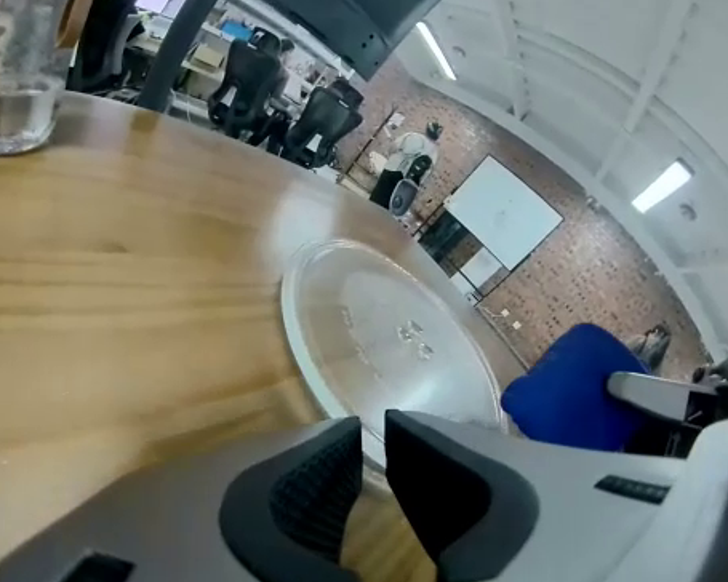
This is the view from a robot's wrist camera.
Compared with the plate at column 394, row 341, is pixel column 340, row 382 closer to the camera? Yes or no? Yes
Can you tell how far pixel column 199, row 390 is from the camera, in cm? 7.9 cm, roughly.
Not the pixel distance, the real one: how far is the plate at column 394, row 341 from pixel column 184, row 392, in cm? Just about 13.7 cm.
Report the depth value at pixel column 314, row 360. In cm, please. I'd say 11.6 cm.
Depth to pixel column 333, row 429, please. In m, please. About 0.092 m.
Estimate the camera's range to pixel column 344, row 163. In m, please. Somewhere near 4.134 m.
